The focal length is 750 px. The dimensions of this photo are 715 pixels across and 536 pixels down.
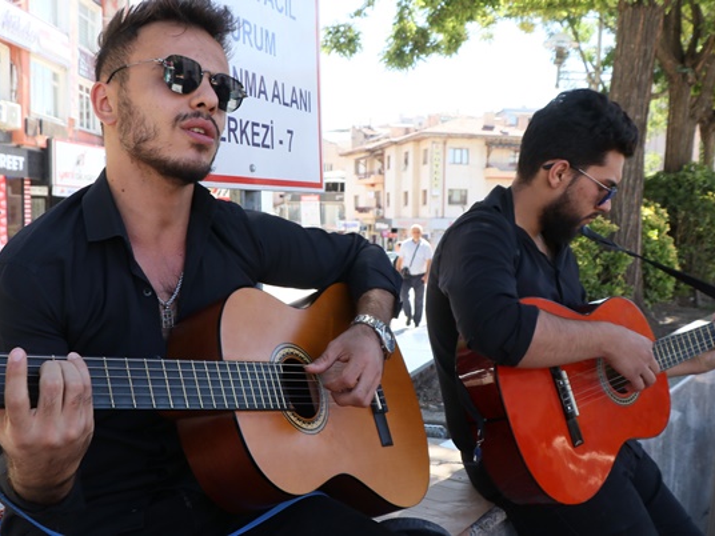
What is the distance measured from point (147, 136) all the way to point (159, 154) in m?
0.06

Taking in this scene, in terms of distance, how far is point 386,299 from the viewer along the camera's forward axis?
243cm

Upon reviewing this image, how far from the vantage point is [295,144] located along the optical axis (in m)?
3.17

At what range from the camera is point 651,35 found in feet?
27.4

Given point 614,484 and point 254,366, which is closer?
point 254,366

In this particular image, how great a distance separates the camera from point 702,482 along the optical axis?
479cm

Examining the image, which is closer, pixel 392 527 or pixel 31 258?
pixel 31 258

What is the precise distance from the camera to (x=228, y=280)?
6.85 feet

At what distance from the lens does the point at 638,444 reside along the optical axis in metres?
2.85

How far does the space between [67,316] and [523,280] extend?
5.14 feet

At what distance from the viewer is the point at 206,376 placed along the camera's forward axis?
1753 mm

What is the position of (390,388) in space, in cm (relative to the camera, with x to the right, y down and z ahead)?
(10, 39, 242)

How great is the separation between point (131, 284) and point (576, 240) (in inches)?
271

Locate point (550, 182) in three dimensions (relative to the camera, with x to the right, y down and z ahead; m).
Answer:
(0.69, -0.31, 2.74)

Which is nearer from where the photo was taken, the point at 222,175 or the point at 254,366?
the point at 254,366

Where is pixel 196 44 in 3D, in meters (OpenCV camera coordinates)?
(-0.44, -0.62, 2.07)

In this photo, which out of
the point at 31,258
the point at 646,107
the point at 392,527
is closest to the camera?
the point at 31,258

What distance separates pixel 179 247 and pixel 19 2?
23.8m

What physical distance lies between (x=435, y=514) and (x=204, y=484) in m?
1.13

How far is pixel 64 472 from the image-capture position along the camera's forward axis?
1455 mm

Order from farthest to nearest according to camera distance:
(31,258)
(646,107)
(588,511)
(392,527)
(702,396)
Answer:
1. (646,107)
2. (702,396)
3. (588,511)
4. (392,527)
5. (31,258)

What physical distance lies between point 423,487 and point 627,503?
675 millimetres

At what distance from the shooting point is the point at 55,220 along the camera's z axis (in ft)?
5.91
